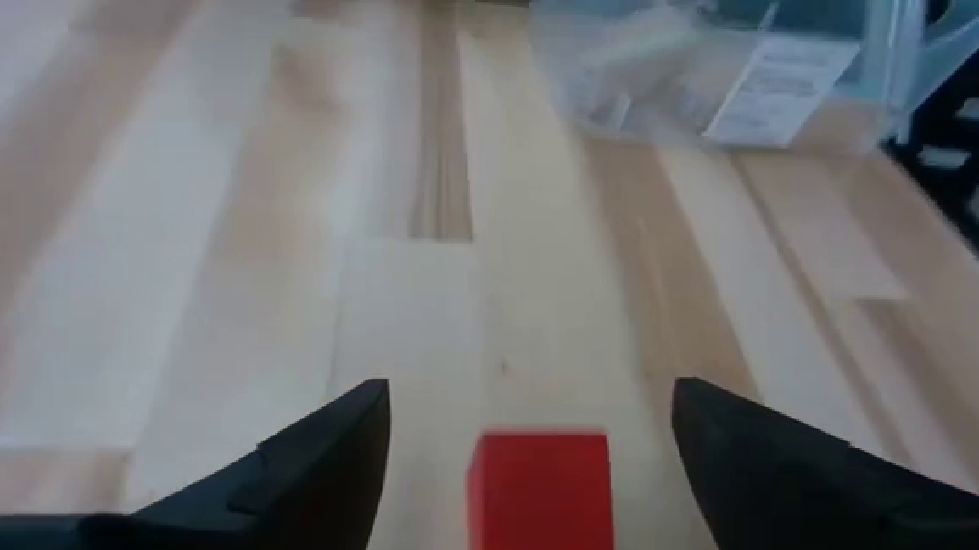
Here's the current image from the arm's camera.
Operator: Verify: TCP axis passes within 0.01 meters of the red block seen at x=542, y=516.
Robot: No
